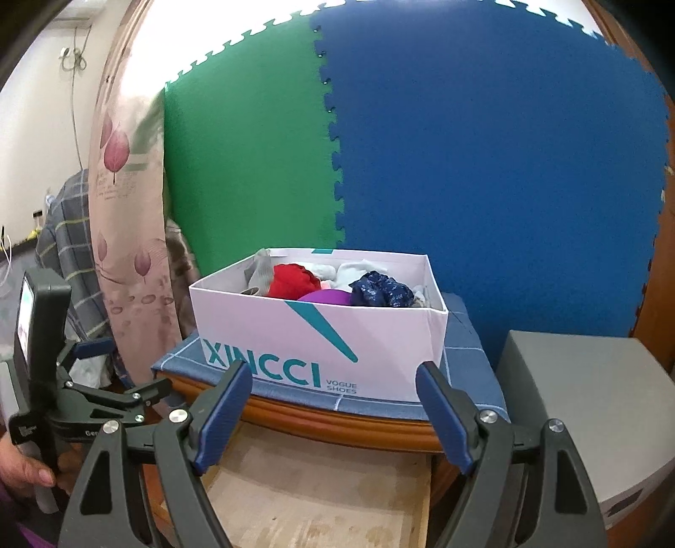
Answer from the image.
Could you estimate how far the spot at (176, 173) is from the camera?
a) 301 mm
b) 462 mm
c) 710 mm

c) 710 mm

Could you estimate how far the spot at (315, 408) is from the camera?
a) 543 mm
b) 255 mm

b) 255 mm

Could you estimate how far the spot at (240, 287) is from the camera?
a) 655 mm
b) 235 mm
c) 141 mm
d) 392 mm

d) 392 mm

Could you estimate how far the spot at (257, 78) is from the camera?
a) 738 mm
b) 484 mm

b) 484 mm

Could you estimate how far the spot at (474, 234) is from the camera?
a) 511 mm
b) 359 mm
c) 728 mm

a) 511 mm

